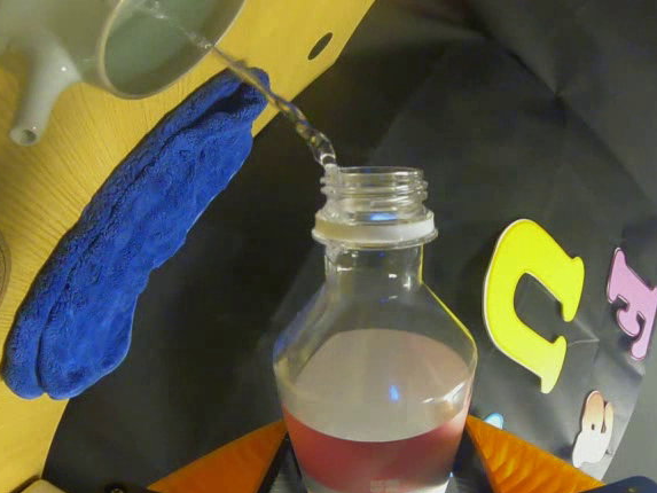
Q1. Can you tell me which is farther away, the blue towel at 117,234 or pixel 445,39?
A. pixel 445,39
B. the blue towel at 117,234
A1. A

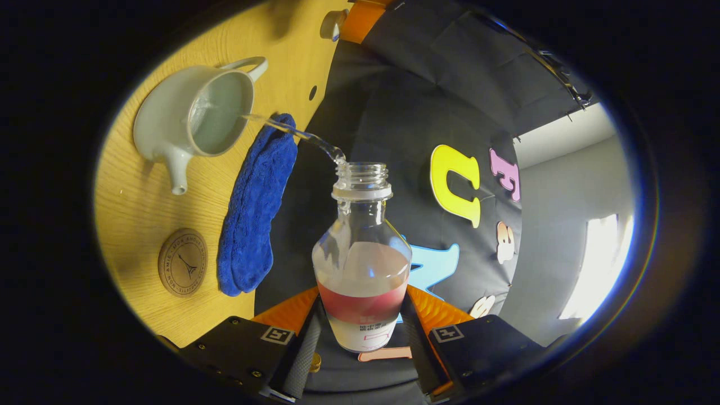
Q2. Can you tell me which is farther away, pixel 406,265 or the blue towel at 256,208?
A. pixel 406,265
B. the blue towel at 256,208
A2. B

